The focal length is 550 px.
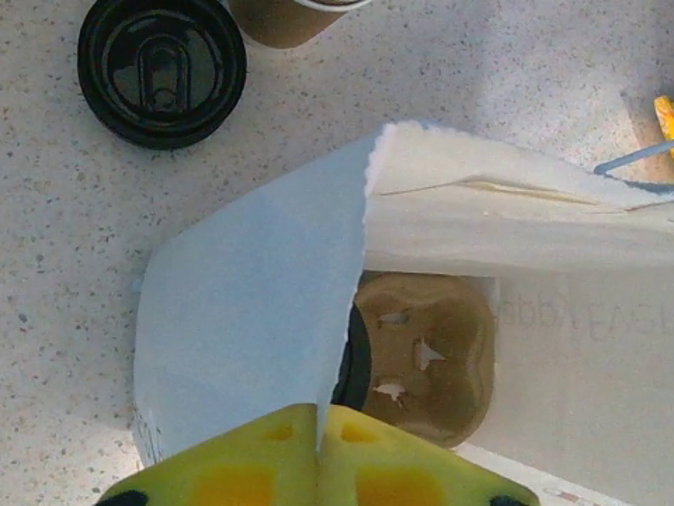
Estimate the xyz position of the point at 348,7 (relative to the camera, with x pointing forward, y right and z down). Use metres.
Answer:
(0.283, 0.006, -0.129)

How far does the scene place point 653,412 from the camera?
203 mm

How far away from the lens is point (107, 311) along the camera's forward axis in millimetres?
312

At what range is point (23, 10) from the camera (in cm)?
30.1

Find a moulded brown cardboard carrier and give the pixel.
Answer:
(428, 356)

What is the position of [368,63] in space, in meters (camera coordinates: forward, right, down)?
(0.391, 0.023, -0.136)

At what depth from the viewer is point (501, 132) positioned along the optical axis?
1.429 feet

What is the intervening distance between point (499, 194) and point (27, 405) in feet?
0.942

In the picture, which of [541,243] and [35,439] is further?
[35,439]

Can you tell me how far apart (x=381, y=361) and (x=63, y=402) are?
0.588 ft

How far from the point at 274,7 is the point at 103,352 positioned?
21.7 centimetres

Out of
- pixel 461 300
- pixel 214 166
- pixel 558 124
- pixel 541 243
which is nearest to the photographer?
pixel 541 243

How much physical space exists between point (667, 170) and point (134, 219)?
1.509 feet

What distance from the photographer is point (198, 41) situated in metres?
0.312

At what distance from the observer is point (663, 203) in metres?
0.116

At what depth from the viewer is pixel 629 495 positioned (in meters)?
0.206

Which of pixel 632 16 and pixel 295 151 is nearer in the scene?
pixel 295 151

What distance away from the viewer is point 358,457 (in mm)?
73
